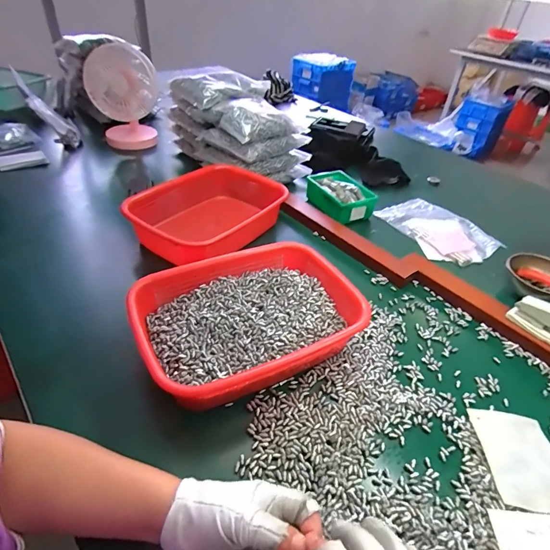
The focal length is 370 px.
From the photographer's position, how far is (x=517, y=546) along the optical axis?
0.342 m

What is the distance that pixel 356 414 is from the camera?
17.29 inches

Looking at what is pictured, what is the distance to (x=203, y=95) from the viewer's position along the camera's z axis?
81.1 cm

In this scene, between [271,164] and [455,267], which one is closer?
[455,267]

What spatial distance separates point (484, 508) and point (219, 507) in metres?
0.270

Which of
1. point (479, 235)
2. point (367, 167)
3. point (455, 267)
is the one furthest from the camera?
point (367, 167)

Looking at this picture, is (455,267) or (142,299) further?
(455,267)

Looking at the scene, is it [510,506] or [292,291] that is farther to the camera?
[292,291]

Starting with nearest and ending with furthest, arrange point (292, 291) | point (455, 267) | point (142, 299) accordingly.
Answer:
point (142, 299)
point (292, 291)
point (455, 267)

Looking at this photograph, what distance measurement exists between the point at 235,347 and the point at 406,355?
24.2 cm

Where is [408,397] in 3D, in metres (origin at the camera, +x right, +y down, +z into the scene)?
(0.168, 0.154, 0.464)

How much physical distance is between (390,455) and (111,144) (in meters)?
0.995

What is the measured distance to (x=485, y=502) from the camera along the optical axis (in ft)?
1.224

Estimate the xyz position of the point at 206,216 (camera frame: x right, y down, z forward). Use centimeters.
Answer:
(-15.0, -13.0, 81.4)

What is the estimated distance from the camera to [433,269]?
26.10 inches

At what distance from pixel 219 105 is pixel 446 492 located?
0.799m

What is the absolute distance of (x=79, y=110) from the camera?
1141 millimetres

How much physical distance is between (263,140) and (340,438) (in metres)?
0.622

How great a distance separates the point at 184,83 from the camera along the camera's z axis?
2.747 feet

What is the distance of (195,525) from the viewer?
0.920 feet

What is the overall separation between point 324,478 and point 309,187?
0.616 m

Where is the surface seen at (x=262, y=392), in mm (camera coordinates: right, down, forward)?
(-16, 144, 454)

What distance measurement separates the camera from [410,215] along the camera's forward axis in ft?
2.725
